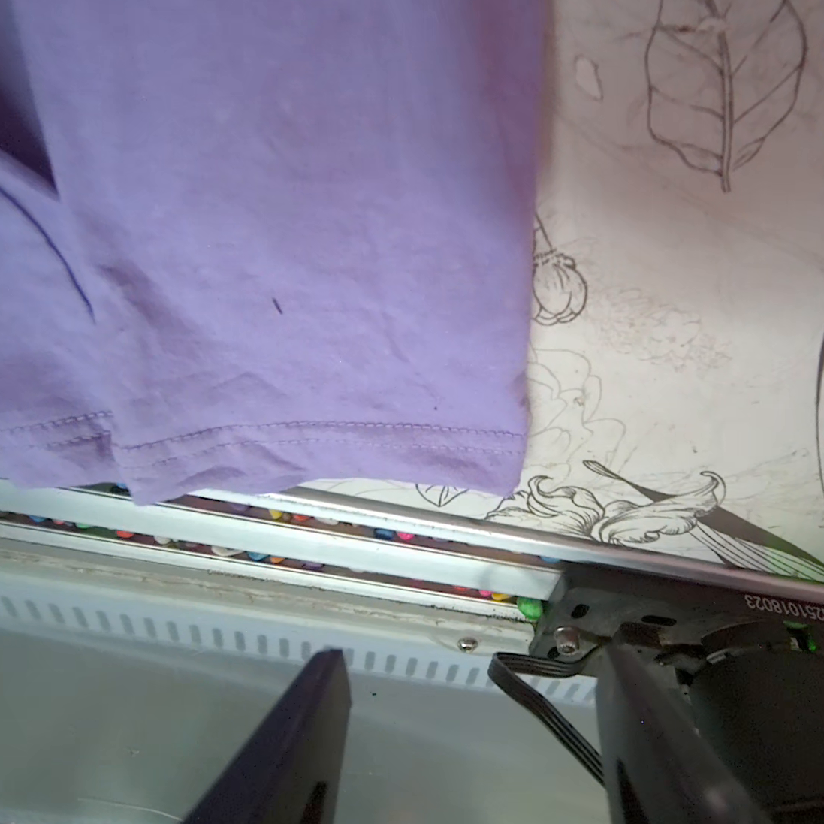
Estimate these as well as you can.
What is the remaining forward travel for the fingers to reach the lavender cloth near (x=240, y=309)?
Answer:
3.3 in forward.
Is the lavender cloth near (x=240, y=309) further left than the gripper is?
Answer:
yes
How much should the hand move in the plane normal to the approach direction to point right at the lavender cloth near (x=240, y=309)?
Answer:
2.8 in left and 1.6 in up.
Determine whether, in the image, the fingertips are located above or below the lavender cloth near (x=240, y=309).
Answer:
Below.
